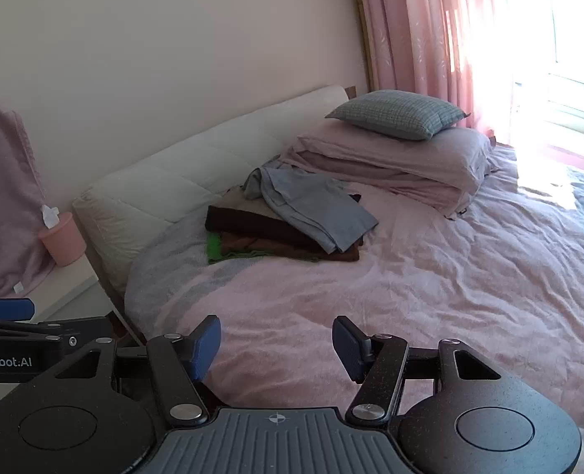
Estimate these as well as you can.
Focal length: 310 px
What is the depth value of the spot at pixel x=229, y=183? Its depth is about 117.2cm.
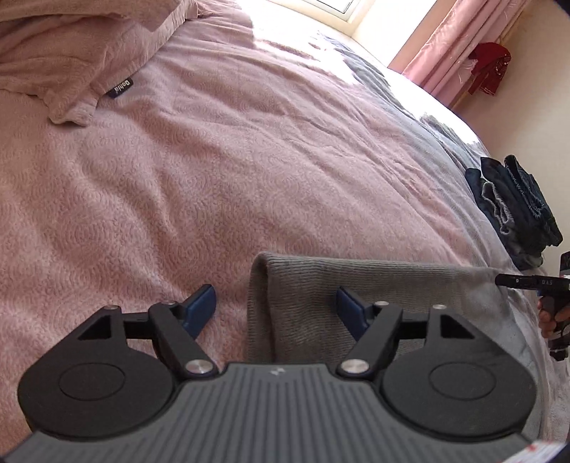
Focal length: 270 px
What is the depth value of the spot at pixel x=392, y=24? Its depth is about 141.4cm.
